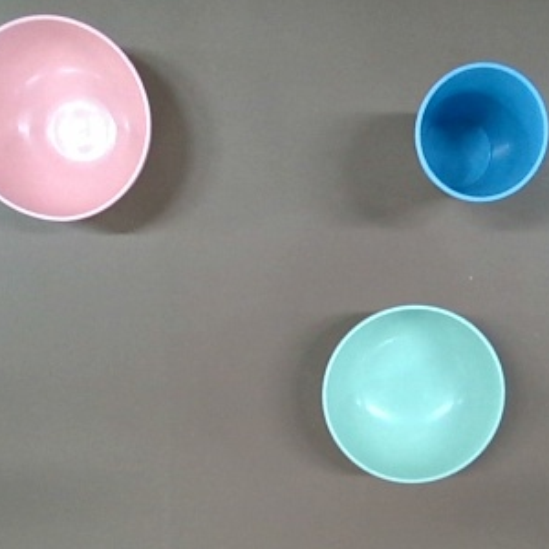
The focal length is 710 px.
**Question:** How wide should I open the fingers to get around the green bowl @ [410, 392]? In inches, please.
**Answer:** 5.4

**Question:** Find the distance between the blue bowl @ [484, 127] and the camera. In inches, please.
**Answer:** 20.5

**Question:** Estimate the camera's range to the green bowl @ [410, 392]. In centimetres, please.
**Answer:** 57.3

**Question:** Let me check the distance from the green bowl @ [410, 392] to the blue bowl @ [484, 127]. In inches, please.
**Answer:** 8.2

